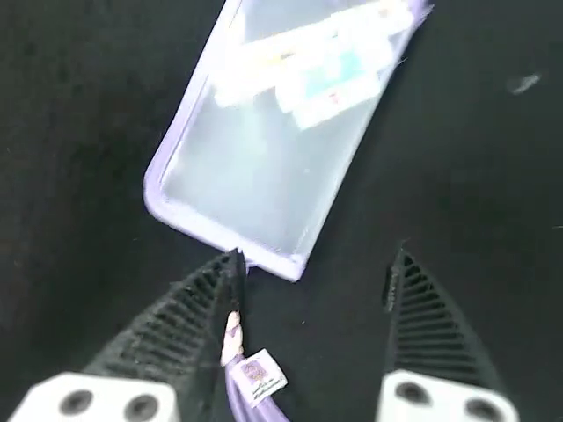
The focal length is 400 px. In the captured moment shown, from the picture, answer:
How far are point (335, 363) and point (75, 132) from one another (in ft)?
0.83

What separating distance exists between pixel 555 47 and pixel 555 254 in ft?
0.54

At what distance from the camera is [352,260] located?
0.981 ft

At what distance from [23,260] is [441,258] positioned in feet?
1.00

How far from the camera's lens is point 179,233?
0.29 metres

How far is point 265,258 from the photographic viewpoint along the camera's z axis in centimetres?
29.0

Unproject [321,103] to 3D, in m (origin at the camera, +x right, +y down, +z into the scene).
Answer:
(0.034, -0.077, 0.299)

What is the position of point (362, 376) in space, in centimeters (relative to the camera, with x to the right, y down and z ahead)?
(6.4, 12.6, 29.6)

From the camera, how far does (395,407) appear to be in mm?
73

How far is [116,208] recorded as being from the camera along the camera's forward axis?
28.8cm

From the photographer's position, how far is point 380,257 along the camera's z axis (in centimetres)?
30.0

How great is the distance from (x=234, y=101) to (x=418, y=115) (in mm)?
140

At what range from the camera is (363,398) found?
0.29 m

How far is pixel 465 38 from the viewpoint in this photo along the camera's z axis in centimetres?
31.1

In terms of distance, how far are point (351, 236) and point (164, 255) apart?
138 mm

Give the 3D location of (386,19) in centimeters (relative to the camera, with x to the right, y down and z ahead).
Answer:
(8.4, -14.2, 30.5)

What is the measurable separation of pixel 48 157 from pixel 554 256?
1.264ft

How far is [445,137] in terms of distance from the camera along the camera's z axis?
0.31 metres
